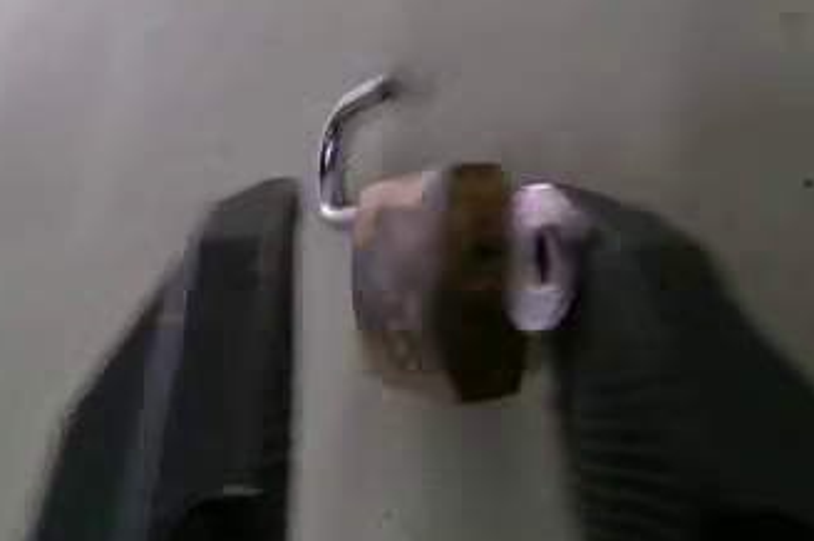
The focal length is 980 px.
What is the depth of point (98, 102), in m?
0.199
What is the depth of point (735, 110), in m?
0.097
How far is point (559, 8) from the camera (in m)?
0.118
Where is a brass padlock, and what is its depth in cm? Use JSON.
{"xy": [460, 256], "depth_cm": 9.4}
